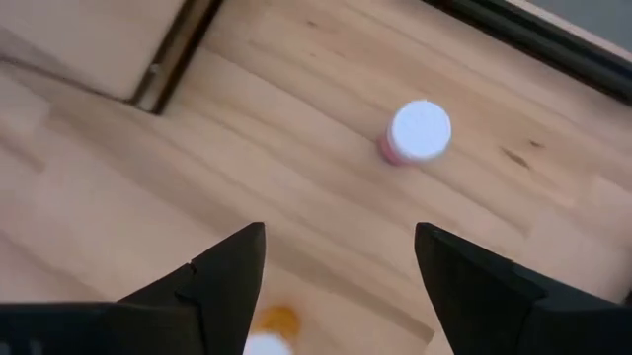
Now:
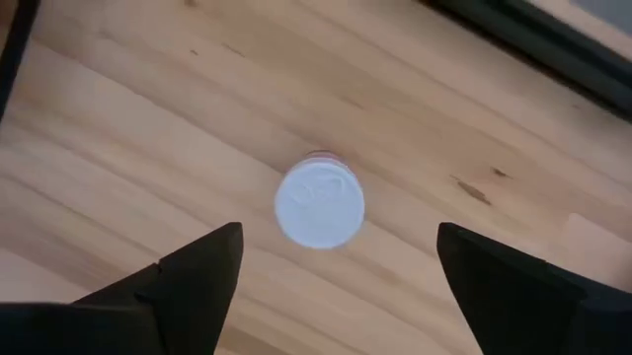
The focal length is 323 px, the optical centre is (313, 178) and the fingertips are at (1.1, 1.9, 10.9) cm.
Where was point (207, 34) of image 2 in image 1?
[322, 42]
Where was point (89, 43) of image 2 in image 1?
[241, 49]
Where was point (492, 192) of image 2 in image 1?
[530, 159]
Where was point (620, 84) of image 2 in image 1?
[620, 75]
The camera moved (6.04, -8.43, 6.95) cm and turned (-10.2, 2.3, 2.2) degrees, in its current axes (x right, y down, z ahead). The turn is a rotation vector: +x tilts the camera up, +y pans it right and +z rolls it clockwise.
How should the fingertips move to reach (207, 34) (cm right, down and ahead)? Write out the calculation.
Same point in image 1: (322, 42)
Lens distortion: small
Without the rotation = (322, 42) rotated by (10.2, -2.3, -2.2) degrees = (302, -32)
Shift in x = 302 - 207 = 95 px
Pixels from centre = 302 - 313 = -11 px
Depth = (focal length * move right - pixels from centre * move ahead) / shift = (323 * 6.04 - (-11) * 6.95) / 95 = (1950.92 - (-76.45)) / 95 = 2027.37 / 95 = 21.3 cm
Right of the camera ≈ -7.0 cm
Down from the camera ≈ -9.7 cm
Offset = (right, down, depth) - fingertips = (-7.0, -9.7, 21.3) - (1.1, 1.9, 10.9) = (-8.1, -11.6, 10.4) cm
Would the fingertips close on that exact spot? no
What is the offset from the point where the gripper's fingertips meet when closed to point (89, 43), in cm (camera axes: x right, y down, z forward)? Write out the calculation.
Same point in image 1: (241, 49)
Lens distortion: small
Without the rotation = (241, 49) rotated by (10.2, -2.3, -2.2) degrees = (213, -22)
Shift in x = 213 - 89 = 124 px
Pixels from centre = 213 - 313 = -100 px
Depth = (focal length * move right - pixels from centre * move ahead) / shift = (323 * 6.04 - (-100) * 6.95) / 124 = (1950.92 - (-695)) / 124 = 2645.92 / 124 = 21.3 cm
Right of the camera ≈ -14.9 cm
Down from the camera ≈ -9.0 cm
Offset = (right, down, depth) - fingertips = (-14.9, -9.0, 21.3) - (1.1, 1.9, 10.9) = (-16.0, -10.9, 10.4) cm
Would the fingertips close on that exact spot? no
